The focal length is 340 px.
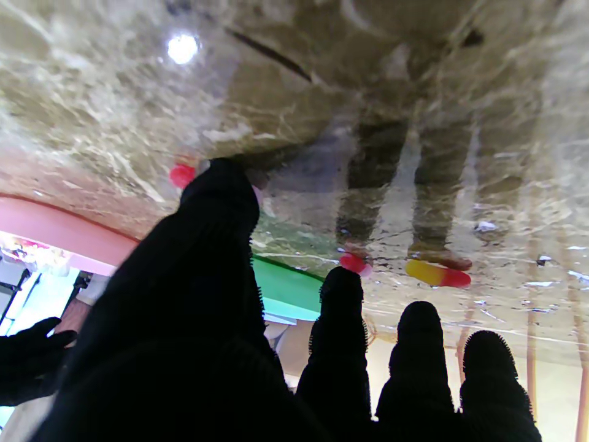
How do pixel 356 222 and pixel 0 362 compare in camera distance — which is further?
pixel 0 362

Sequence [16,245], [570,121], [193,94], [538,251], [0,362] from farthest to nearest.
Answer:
[0,362], [16,245], [538,251], [193,94], [570,121]

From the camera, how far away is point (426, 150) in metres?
0.076

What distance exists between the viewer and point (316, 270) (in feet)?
0.702

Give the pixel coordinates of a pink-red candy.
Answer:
(355, 263)

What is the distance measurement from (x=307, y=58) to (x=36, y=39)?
0.059 m

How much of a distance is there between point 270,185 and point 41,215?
0.176 meters

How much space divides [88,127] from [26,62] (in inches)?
0.99

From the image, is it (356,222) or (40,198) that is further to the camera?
(40,198)

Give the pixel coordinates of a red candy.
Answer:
[182, 175]

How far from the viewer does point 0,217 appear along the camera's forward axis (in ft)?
0.669

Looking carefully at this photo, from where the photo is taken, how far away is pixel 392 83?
6.1cm

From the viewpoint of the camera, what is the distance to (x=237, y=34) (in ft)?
0.197

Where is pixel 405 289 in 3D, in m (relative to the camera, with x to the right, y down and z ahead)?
(0.071, 0.043, 0.207)

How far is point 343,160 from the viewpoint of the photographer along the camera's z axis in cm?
8.9

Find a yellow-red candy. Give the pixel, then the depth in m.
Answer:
[437, 274], 0.146 m

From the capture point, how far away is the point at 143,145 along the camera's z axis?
4.26 inches

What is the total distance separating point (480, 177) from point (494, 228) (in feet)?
0.102

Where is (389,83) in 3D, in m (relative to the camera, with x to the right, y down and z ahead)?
(0.018, -0.025, 0.061)

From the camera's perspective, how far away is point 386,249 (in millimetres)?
145
